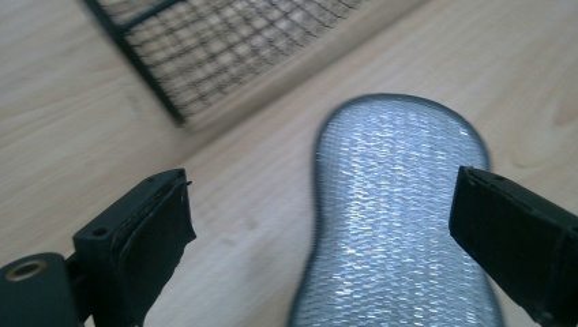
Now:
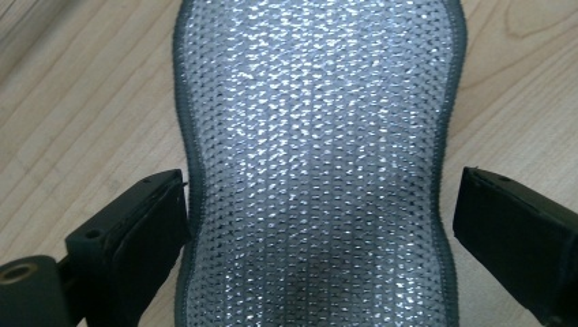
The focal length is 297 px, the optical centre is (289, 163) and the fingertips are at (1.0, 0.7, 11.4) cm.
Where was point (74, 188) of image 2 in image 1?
[225, 223]
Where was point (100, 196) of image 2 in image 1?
[242, 231]
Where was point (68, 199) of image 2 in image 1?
[219, 230]
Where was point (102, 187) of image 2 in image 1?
[245, 225]
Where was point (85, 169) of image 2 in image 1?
[236, 211]
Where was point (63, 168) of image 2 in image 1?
[221, 208]
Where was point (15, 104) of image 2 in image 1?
[199, 164]
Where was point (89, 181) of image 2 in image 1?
[236, 220]
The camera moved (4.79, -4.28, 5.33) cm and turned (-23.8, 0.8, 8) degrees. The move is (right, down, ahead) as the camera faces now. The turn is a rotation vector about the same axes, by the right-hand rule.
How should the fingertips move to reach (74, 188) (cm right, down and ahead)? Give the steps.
In image 1: (225, 223)
Lens distortion: small
Without the rotation = (225, 223) rotated by (23.8, -0.8, -8) degrees = (221, 107)
Shift in x = 221 − 74 = 147 px
Pixels from centre = 221 − 289 = -68 px
Depth = (focal length × move right − pixels from centre × move ahead) ÷ shift = (297 × 4.79 − (-68) × 5.33) ÷ 147 = (1422.63 − (-362.44)) ÷ 147 = 1785.07 ÷ 147 = 12.1 cm
Right of the camera = (x − centre x) × depth ÷ focal length = (74 − 289) × 12.1 ÷ 297 = -8.8 cm
Down from the camera = (y − centre y) × depth ÷ focal length = (188 − 163) × 12.1 ÷ 297 = 1.0 cm
Offset = (right, down, depth) − fingertips = (-8.8, 1.0, 12.1) − (1.0, 0.7, 11.4) = (-9.8, 0.3, 0.7) cm
Is that point where the fingertips would close? no
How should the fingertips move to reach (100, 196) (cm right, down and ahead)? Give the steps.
In image 1: (242, 231)
Lens distortion: small
Without the rotation = (242, 231) rotated by (23.8, -0.8, -8) degrees = (239, 112)
Shift in x = 239 − 100 = 139 px
Pixels from centre = 239 − 289 = -50 px
Depth = (focal length × move right − pixels from centre × move ahead) ÷ shift = (297 × 4.79 − (-50) × 5.33) ÷ 139 = (1422.63 − (-266.5)) ÷ 139 = 1689.13 ÷ 139 = 12.2 cm
Right of the camera = (x − centre x) × depth ÷ focal length = (100 − 289) × 12.2 ÷ 297 = -7.8 cm
Down from the camera = (y − centre y) × depth ÷ focal length = (196 − 163) × 12.2 ÷ 297 = 1.4 cm
Offset = (right, down, depth) − fingertips = (-7.8, 1.4, 12.2) − (1.0, 0.7, 11.4) = (-8.8, 0.7, 0.8) cm
Is that point where the fingertips would close? no
